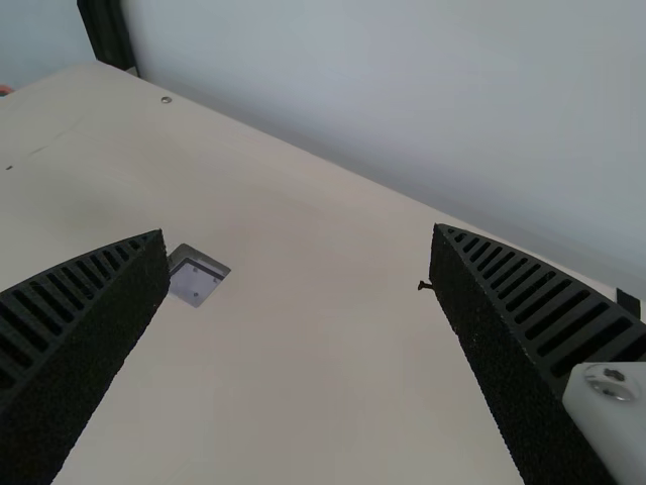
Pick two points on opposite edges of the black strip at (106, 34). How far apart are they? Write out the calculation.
True size ≈ 5.4 cm
Edge pixels: (90, 39), (127, 30)
Size in the image = √((127 − 90)² + (39 − 30)²) = 38 px
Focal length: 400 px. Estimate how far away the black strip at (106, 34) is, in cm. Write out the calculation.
Distance = focal length × true size ÷ size in the image = 400 × 5.4 ÷ 38 = 56.8 cm
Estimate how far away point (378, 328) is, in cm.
36.4
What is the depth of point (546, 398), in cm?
6.5
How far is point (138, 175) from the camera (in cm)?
45.9
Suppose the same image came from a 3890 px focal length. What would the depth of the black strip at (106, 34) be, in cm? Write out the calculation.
Distance = focal length × true size ÷ size in the image = 3890 × 5.4 ÷ 38 = 552.8 cm
